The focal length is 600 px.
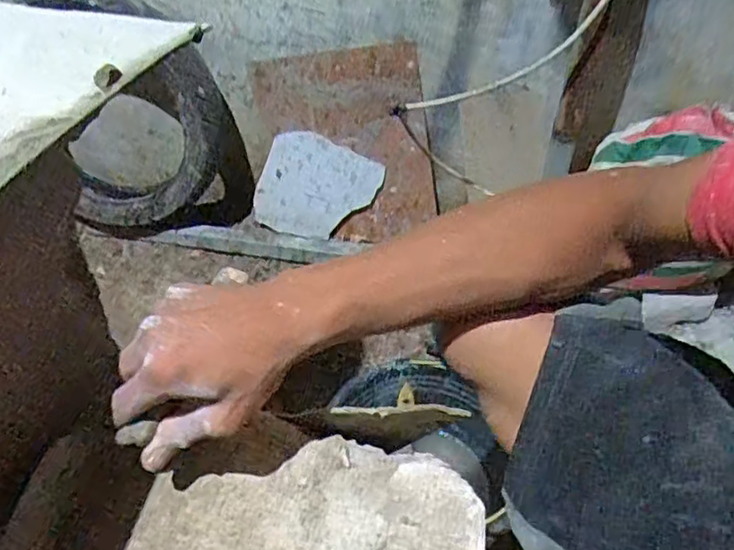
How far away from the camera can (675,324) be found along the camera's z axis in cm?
113.1

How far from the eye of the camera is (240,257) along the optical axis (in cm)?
133.8

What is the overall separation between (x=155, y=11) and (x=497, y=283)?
1103 millimetres

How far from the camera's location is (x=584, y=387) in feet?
1.369

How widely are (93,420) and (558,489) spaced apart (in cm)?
32.9

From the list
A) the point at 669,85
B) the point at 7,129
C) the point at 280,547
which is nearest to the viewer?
the point at 7,129

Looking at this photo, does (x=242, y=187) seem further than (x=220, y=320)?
Yes

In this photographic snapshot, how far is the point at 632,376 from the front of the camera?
1.362ft

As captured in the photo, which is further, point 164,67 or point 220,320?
point 164,67

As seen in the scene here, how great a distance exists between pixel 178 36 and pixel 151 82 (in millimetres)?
797

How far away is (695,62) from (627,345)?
70.8 centimetres

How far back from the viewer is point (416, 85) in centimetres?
120.4

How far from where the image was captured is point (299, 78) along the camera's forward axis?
3.949 ft

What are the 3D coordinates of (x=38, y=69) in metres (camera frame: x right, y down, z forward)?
(-0.222, -0.139, 0.403)

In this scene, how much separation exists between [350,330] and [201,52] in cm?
105.4

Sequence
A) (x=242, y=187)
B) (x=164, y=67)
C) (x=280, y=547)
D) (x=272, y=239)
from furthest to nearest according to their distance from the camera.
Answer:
(x=242, y=187) > (x=272, y=239) > (x=164, y=67) > (x=280, y=547)

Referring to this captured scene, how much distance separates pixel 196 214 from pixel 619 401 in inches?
42.74

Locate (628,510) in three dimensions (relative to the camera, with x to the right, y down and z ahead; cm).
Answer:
(18.6, 16.7, 42.4)

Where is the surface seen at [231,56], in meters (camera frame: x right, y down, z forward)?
(-0.281, -0.455, 1.243)

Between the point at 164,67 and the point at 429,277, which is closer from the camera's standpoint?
the point at 429,277

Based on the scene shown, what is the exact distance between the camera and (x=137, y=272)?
1.316m

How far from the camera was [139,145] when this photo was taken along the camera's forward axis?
144.2 cm

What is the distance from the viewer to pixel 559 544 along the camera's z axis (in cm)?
45.6
